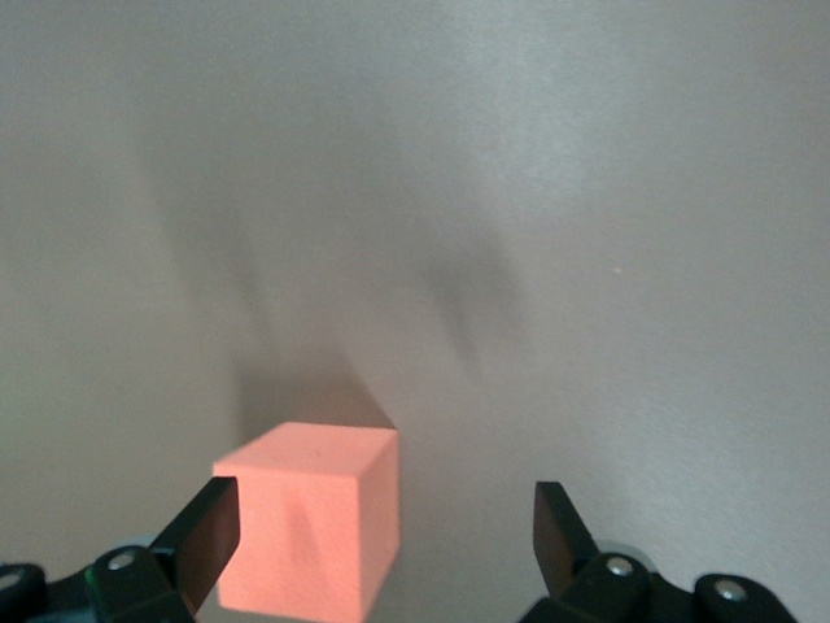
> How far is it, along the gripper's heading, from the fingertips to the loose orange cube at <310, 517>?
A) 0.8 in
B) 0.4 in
A
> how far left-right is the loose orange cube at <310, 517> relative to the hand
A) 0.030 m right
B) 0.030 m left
B
